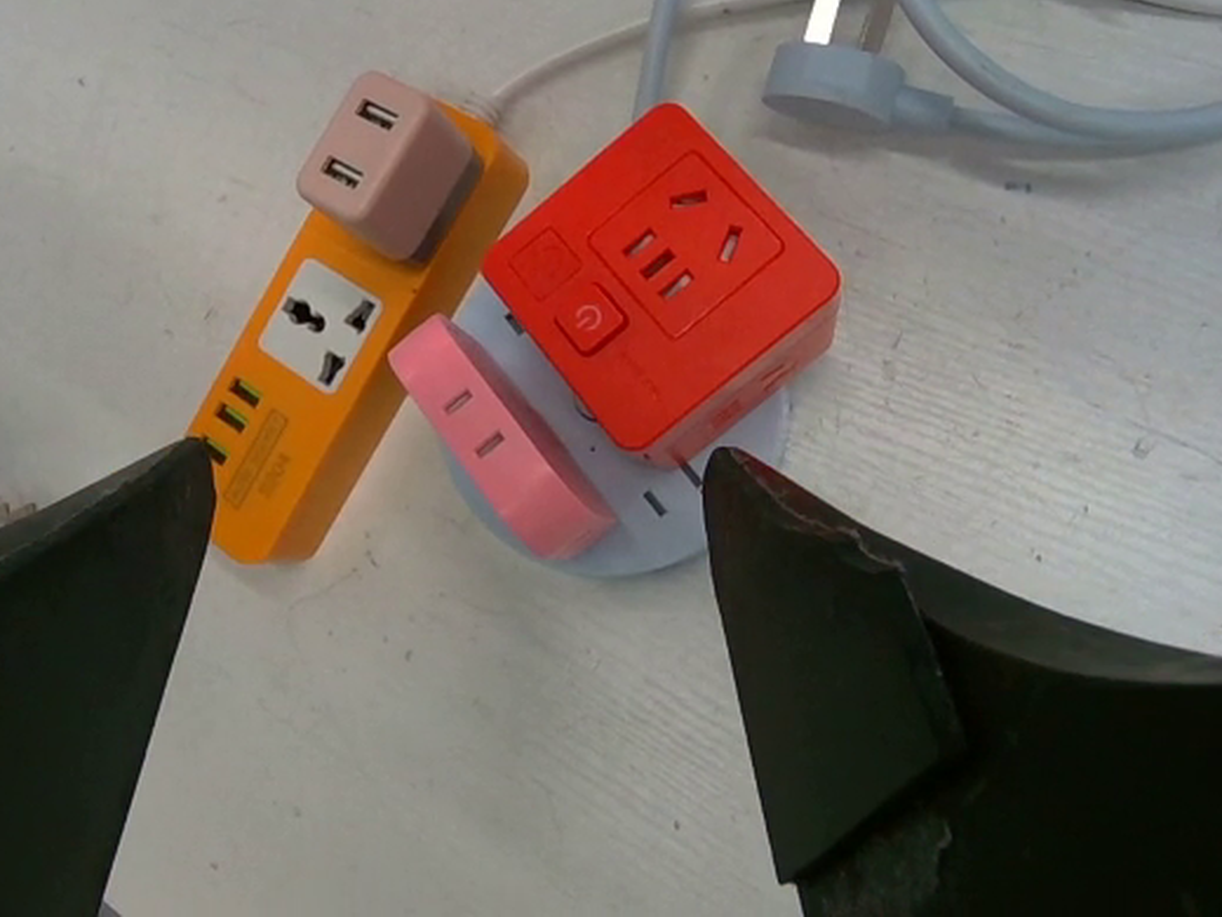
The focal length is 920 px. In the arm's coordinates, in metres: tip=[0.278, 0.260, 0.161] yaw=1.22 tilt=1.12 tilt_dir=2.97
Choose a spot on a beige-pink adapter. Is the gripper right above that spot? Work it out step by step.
Beige-pink adapter: pixel (384, 165)
Going straight down, the gripper lands at: (560, 493)
Offset right in the picture: about -0.047 m
Offset up in the picture: about 0.085 m
Picture right, in the arm's axes = (cos(yaw), sin(yaw)) = (cos(1.22), sin(1.22)) = (0.344, 0.939)
Picture up, in the arm's axes = (-sin(yaw), cos(yaw)) = (-0.939, 0.344)
Move = offset right * picture right + offset up * picture up = -0.047 * (0.344, 0.939) + 0.085 * (-0.939, 0.344) = (-0.096, -0.015) m
Goal = tip + move = (0.278, 0.260) + (-0.096, -0.015) = (0.182, 0.245) m
Length of the move = sqrt((-0.096)^2 + (-0.015)^2) = 0.097 m
Lined up (within 0.02 m)? 0.097 >= 0.02, so no
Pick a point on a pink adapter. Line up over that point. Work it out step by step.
Pink adapter: pixel (494, 433)
Going straight down, the gripper lands at: (560, 493)
Offset right in the picture: about -0.014 m
Offset up in the picture: about 0.013 m
Picture right, in the arm's axes = (cos(yaw), sin(yaw)) = (cos(1.22), sin(1.22)) = (0.344, 0.939)
Picture up, in the arm's axes = (-sin(yaw), cos(yaw)) = (-0.939, 0.344)
Move = offset right * picture right + offset up * picture up = -0.014 * (0.344, 0.939) + 0.013 * (-0.939, 0.344) = (-0.017, -0.009) m
Goal = tip + move = (0.278, 0.260) + (-0.017, -0.009) = (0.261, 0.251) m
Length of the move = sqrt((-0.017)^2 + (-0.009)^2) = 0.019 m
Lined up to begin with (within 0.02 m)? 0.019 < 0.02, so yes
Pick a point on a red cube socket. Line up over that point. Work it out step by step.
Red cube socket: pixel (670, 271)
Going straight down, the gripper lands at: (560, 493)
Offset right in the picture: about 0.027 m
Offset up in the picture: about 0.046 m
Picture right, in the arm's axes = (cos(yaw), sin(yaw)) = (cos(1.22), sin(1.22)) = (0.344, 0.939)
Picture up, in the arm's axes = (-sin(yaw), cos(yaw)) = (-0.939, 0.344)
Move = offset right * picture right + offset up * picture up = 0.027 * (0.344, 0.939) + 0.046 * (-0.939, 0.344) = (-0.034, 0.041) m
Goal = tip + move = (0.278, 0.260) + (-0.034, 0.041) = (0.244, 0.301) m
Length of the move = sqrt((-0.034)^2 + 0.041^2) = 0.053 m
Lined up to begin with (within 0.02 m)? 0.053 >= 0.02, so no
